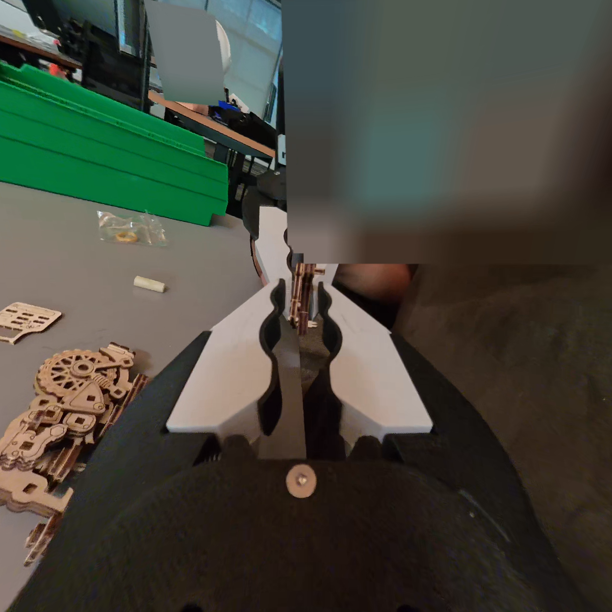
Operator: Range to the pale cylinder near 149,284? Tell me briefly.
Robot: Around 245 mm.
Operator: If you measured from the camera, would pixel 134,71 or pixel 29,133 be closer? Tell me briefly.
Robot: It's pixel 29,133.
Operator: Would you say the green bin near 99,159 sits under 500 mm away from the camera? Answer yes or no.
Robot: Yes.
